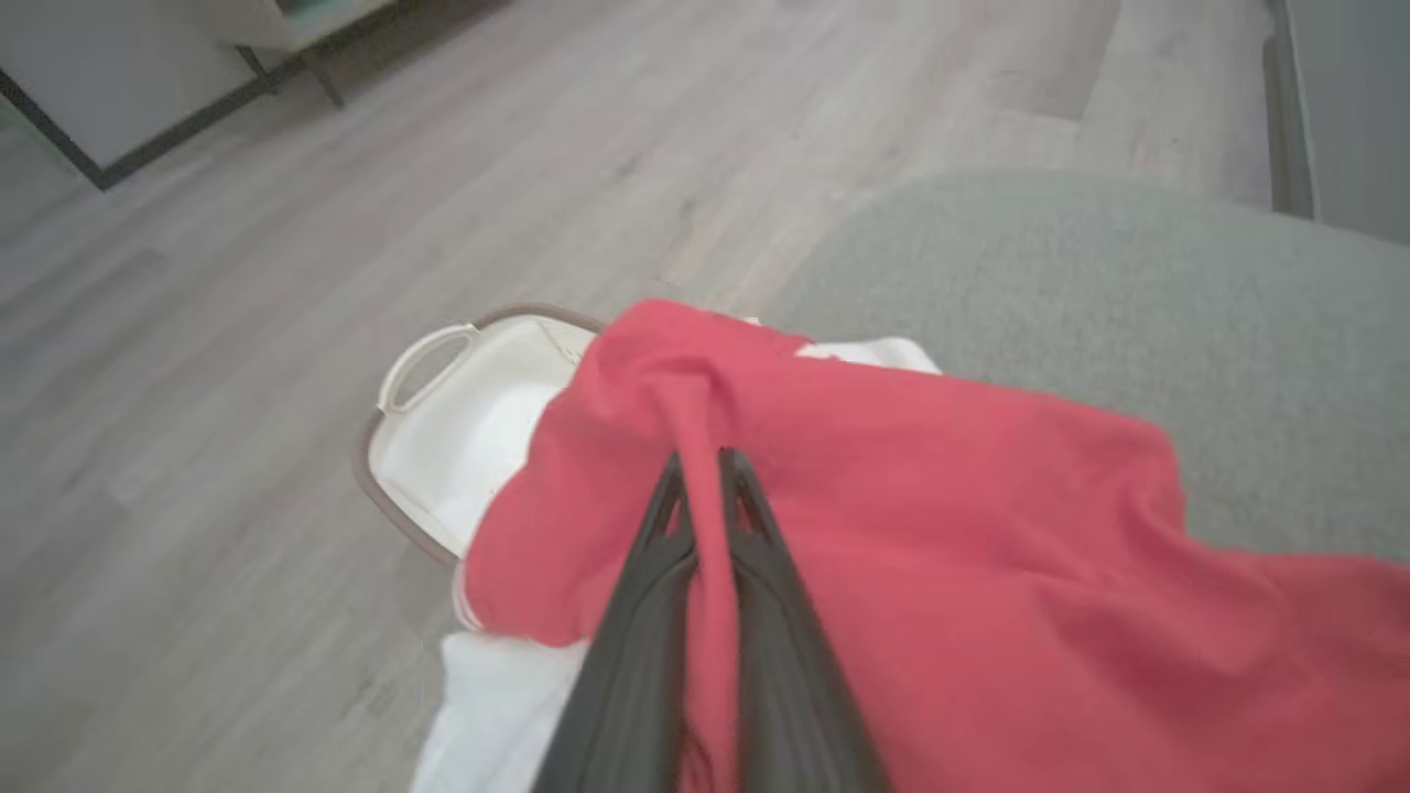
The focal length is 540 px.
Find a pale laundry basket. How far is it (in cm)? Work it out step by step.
Location: (425, 359)
Edges: (392, 522), (520, 306)
Apparent size = √((520 − 392)² + (522 − 306)²) = 251 px
True size ≈ 24.2 cm
Distance = focal length × true size / apparent size = 540 × 24.2 / 251 = 52.1 cm
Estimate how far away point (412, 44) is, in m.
1.452
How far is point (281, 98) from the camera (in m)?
1.370
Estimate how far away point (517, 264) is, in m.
0.842
